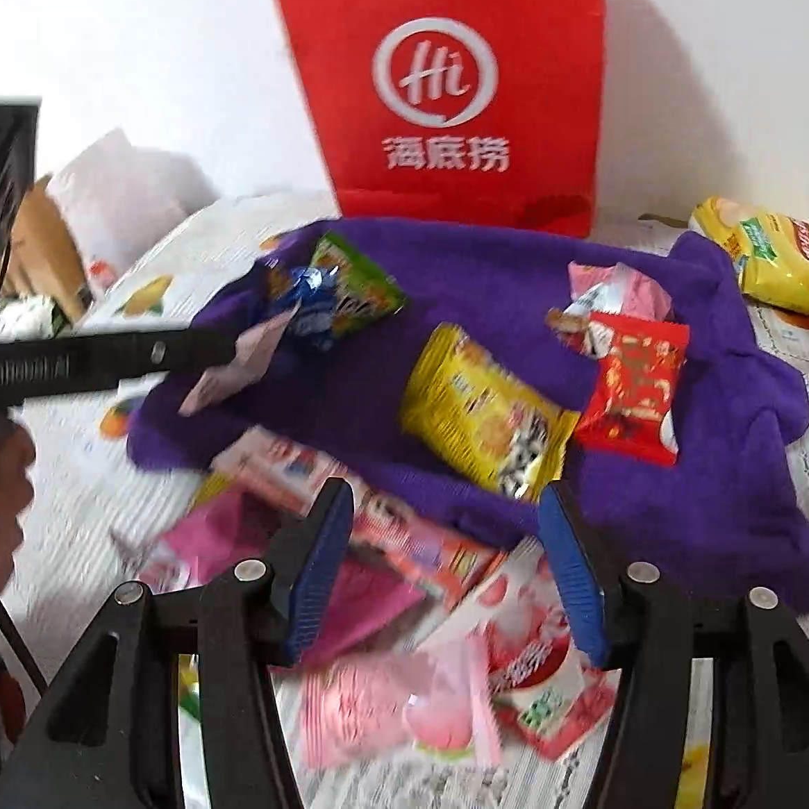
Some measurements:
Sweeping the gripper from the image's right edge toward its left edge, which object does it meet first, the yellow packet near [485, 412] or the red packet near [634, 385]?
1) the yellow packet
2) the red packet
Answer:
2
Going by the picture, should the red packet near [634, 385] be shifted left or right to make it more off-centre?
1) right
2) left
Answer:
1
